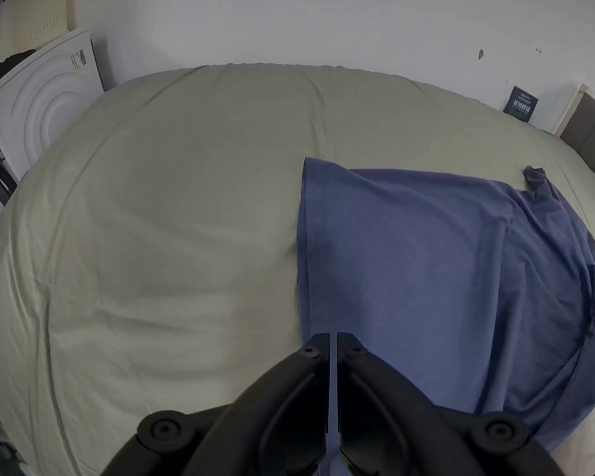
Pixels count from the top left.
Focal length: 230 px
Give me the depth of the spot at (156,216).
25.4 cm.

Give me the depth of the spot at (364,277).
20.3 cm.

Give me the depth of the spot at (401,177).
26.9 cm.

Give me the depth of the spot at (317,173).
27.2 cm.

